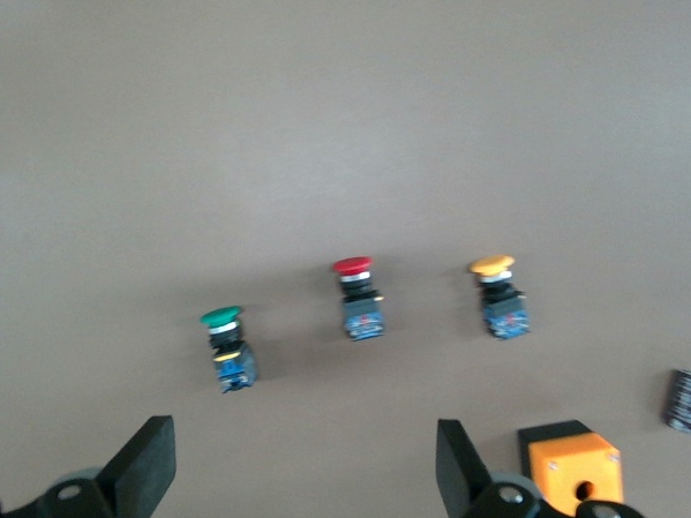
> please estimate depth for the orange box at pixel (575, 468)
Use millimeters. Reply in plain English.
Roughly 426 millimetres from the viewpoint.
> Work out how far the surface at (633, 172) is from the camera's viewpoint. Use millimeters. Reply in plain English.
462 millimetres.
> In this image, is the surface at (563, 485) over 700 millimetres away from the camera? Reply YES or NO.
NO.
